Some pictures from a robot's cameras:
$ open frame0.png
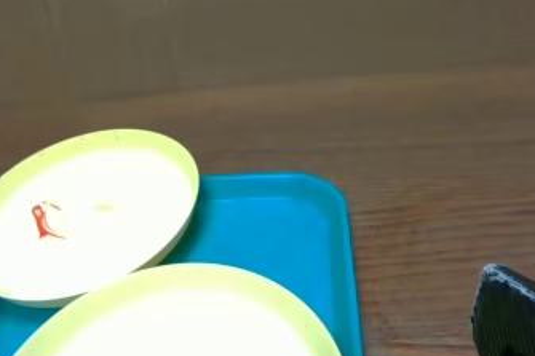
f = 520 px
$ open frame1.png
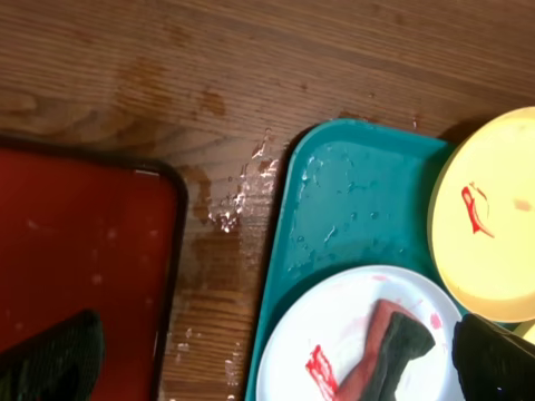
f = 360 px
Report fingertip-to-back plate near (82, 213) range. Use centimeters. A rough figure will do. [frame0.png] 35
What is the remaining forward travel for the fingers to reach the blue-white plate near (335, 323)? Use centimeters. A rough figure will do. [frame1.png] 15
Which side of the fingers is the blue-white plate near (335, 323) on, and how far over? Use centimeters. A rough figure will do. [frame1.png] right 5
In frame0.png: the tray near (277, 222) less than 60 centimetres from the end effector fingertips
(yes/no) yes
